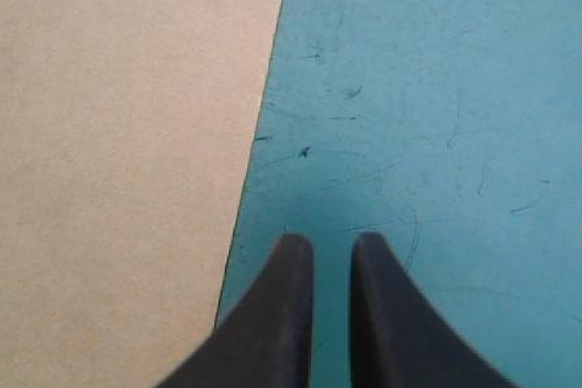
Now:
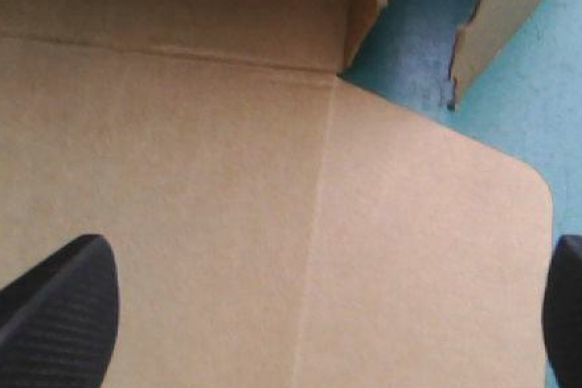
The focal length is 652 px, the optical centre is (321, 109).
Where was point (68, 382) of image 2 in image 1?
on the gripper
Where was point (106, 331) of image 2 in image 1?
on the gripper
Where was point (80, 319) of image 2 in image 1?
on the gripper
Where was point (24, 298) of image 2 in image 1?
on the gripper
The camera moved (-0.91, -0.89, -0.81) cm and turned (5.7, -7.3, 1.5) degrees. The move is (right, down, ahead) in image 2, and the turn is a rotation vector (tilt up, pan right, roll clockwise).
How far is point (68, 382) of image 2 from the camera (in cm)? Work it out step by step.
In image 1: it moves with the camera, so can't triangulate
Depth by eye ≈ 10.2 cm
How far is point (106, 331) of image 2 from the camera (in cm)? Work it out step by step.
In image 1: it moves with the camera, so can't triangulate
Depth by eye ≈ 11.6 cm
